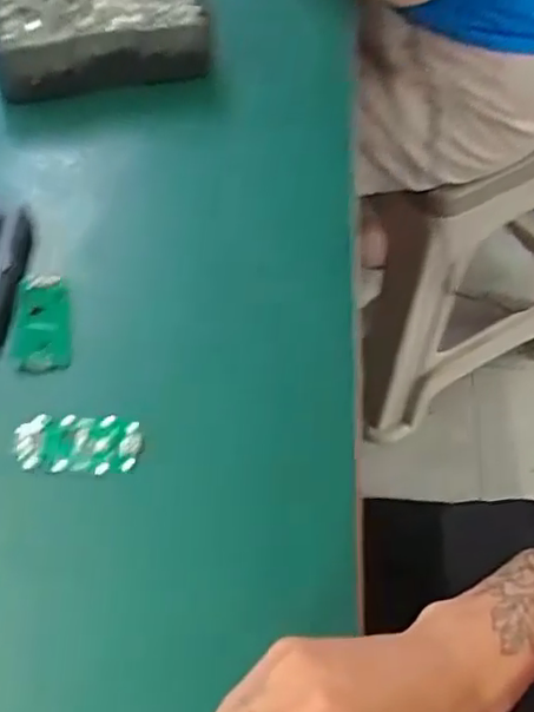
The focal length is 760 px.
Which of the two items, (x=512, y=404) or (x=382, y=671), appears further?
(x=512, y=404)

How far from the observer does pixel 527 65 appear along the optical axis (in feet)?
2.539

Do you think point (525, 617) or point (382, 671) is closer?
point (382, 671)

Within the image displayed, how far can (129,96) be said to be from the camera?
0.558 metres

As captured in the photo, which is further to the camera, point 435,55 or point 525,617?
point 435,55

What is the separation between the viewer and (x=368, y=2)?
2.335 ft

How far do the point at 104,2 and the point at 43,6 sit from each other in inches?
1.81

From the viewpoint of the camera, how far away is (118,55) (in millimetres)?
532

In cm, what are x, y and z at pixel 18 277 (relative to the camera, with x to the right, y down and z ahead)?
(-14.8, -4.6, 44.6)

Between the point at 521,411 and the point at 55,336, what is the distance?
99.9 centimetres

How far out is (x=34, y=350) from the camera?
0.425 meters

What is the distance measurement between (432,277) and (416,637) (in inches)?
26.86

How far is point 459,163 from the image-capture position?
822mm

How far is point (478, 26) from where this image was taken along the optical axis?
0.712 m

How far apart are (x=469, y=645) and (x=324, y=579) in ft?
2.020

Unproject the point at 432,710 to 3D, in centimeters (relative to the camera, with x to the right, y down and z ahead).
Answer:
(6.3, 13.6, 29.5)

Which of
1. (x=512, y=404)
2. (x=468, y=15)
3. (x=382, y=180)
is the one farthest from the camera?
(x=512, y=404)

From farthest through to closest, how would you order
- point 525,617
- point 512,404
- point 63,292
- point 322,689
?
1. point 512,404
2. point 63,292
3. point 525,617
4. point 322,689

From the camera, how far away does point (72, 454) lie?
0.399 m

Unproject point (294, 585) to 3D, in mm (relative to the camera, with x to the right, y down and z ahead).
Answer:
(33, 279, 927)

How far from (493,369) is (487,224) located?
0.419 m

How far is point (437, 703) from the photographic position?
0.980 feet

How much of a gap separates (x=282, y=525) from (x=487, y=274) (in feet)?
2.227
